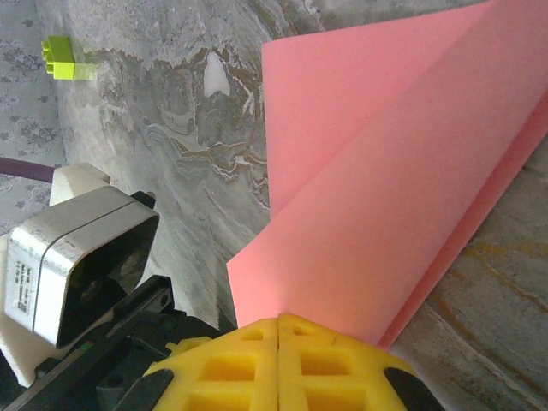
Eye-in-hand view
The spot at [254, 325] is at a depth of 8.3 cm.
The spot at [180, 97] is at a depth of 16.8 cm.
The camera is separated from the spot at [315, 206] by 9.3 cm.
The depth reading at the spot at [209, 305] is 19.1 cm.
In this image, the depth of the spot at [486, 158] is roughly 6.2 cm.
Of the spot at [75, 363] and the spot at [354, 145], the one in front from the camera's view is the spot at [354, 145].
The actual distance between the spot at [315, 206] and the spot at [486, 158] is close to 4.3 cm.
